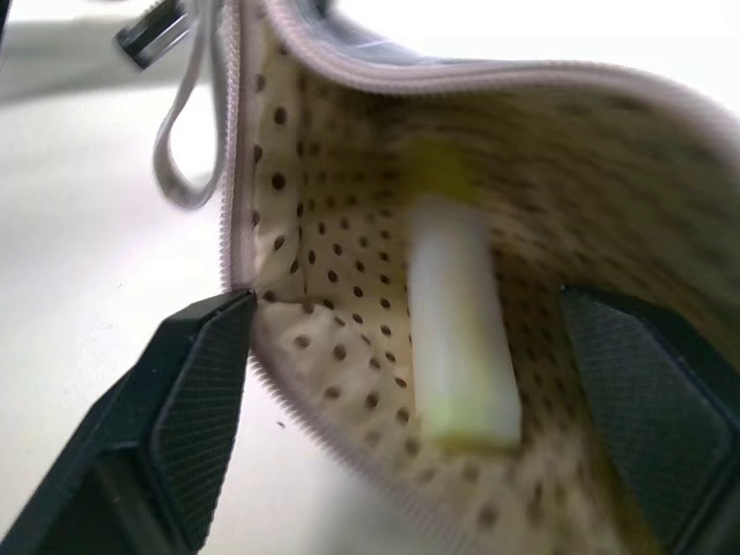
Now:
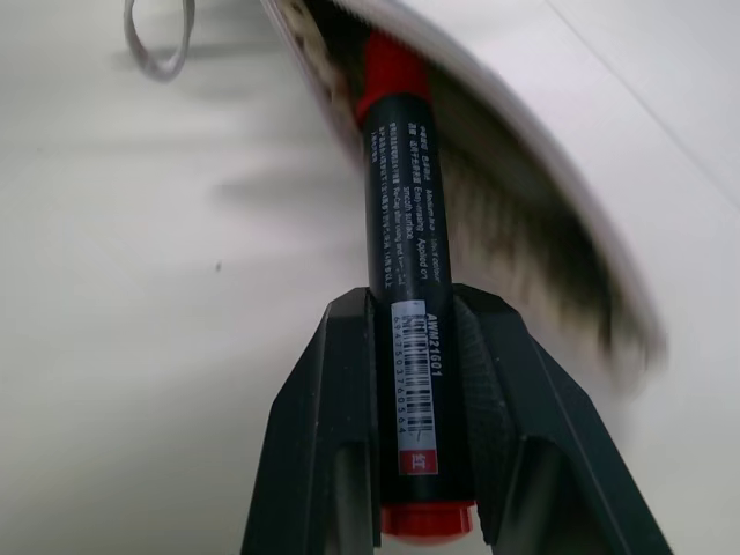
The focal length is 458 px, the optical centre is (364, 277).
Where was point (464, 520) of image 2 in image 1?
on the gripper
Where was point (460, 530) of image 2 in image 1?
on the gripper
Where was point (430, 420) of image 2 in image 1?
out of view
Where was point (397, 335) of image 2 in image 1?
out of view
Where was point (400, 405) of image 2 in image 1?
out of view
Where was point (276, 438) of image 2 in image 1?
on the gripper
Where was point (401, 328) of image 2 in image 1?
out of view
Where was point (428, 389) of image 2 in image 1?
out of view
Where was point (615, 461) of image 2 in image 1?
on the gripper
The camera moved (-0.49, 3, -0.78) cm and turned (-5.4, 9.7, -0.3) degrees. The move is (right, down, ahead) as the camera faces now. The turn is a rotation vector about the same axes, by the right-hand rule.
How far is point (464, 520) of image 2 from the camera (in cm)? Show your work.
Match in image 1: it moves with the camera, so can't triangulate
Depth by eye: about 7.2 cm
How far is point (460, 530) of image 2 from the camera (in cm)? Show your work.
Match in image 1: it moves with the camera, so can't triangulate
Depth by eye: about 7.2 cm
